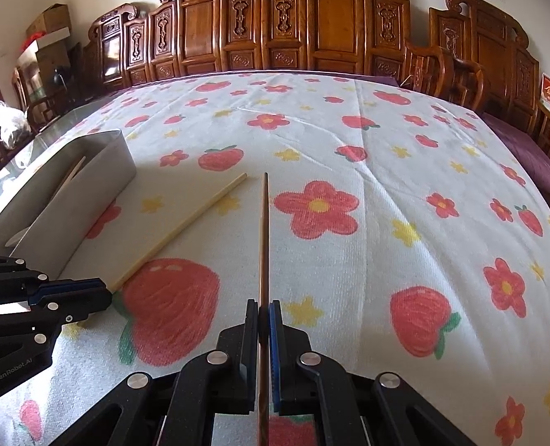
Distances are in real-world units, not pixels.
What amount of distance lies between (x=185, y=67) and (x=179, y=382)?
1.519m

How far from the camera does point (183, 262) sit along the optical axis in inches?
6.72

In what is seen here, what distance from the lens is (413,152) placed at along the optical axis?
0.270 m

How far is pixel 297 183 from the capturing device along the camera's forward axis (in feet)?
0.744

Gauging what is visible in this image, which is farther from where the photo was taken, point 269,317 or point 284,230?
point 284,230

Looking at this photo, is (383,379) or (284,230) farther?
(284,230)

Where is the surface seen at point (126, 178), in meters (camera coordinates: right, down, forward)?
(-0.161, -0.052, 0.242)

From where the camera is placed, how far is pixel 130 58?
1.181 metres

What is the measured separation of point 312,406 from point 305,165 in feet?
0.711

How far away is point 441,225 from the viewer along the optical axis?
0.186 m

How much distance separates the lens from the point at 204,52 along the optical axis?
1102 mm

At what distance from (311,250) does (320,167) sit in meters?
0.103

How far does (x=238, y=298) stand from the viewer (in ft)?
0.493

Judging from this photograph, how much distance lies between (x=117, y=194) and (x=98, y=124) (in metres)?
0.371

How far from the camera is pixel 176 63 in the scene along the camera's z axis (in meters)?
1.162

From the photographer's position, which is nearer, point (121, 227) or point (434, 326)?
point (434, 326)

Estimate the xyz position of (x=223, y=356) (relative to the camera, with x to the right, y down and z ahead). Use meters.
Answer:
(-0.017, 0.044, 0.075)

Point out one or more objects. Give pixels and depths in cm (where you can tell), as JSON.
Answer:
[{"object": "metal tray", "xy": [100, 174], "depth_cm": 20.2}, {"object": "dark brown chopstick", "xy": [263, 236]}]
